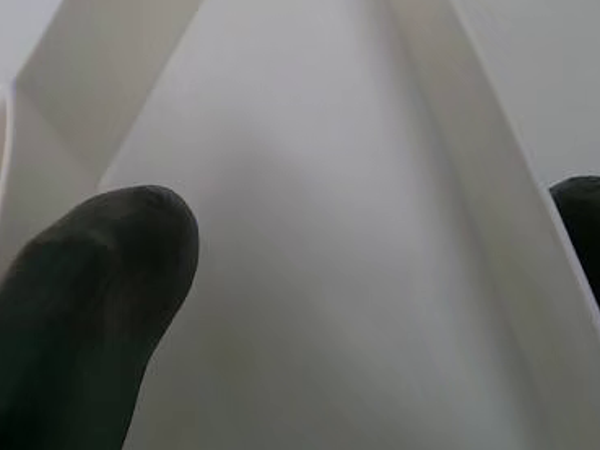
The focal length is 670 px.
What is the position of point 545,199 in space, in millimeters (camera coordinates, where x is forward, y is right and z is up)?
(85, 32, 3)

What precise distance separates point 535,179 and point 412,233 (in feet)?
0.08

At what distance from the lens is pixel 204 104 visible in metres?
0.14

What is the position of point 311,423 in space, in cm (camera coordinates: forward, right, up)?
(10.8, 0.2, -3.1)

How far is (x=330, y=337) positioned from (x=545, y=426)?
0.04 metres

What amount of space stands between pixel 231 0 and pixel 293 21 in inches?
0.63

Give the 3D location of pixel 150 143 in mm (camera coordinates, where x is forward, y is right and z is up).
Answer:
(132, -30, 16)

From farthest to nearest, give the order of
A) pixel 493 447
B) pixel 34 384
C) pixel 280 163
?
pixel 280 163, pixel 493 447, pixel 34 384

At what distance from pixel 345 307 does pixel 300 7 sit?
71mm

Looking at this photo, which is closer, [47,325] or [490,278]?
[47,325]

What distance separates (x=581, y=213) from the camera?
0.08m

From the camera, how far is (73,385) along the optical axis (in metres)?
0.06

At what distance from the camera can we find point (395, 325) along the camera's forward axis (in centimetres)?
11.3

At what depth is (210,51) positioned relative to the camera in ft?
0.47

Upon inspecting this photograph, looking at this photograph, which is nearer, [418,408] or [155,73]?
[418,408]

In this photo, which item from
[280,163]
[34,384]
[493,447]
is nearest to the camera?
[34,384]

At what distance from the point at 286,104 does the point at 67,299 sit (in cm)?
8.0

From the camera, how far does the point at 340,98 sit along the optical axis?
13.4cm

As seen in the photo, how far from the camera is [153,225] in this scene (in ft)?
0.28

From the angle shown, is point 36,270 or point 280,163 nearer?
point 36,270

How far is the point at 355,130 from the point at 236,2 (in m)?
0.05

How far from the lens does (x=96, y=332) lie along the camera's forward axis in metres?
0.07

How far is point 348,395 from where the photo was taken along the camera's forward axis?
0.11 metres
